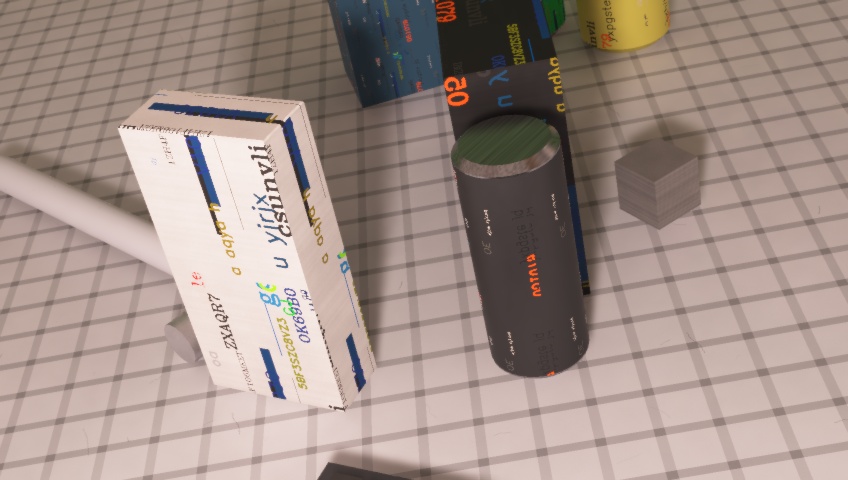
Which is closer to where the photo was taken from, the box at column 252, row 243 or the cube at column 658, row 183?
The box.
What is the distance between the can at column 522, row 244 and the box at column 252, row 243, measured point to point? Measure in inches.
Approximately 5.2 inches.
Tell me the distance between the camera and the can at column 522, row 244. Measure in inches.
Approximately 24.2 inches.
Work out how far the surface at column 752, row 263 is from the camera's viewpoint. Measure in inches.
Approximately 28.1 inches.
Quick one: depth of the surface at column 287, row 277? Measure in inches.
Approximately 24.8 inches.
How far is the surface at column 472, row 179 from me, looking through this camera? Measure in inches.
Approximately 23.6 inches.
60 inches — is the surface at column 2, row 473 closer than that to the camera?
Yes.
